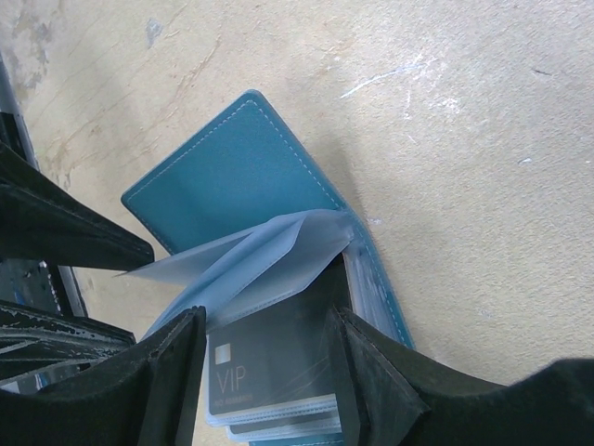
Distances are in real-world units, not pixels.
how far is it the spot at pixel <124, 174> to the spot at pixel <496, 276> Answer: 235 mm or so.
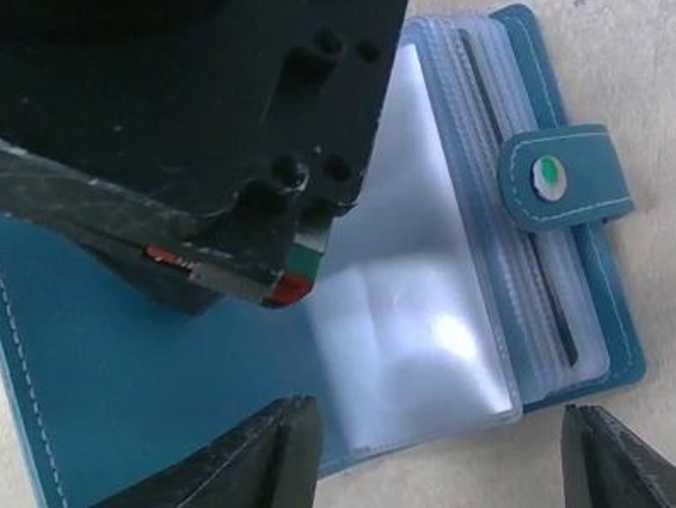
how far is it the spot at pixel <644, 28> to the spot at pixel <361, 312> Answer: 105 mm or so.
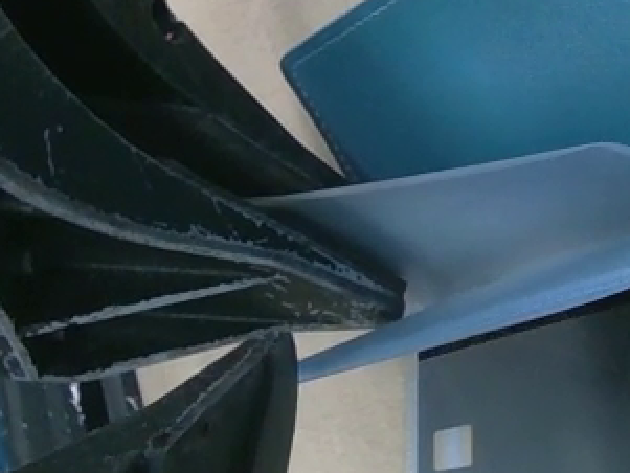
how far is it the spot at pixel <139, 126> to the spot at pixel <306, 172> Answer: 35 mm or so.
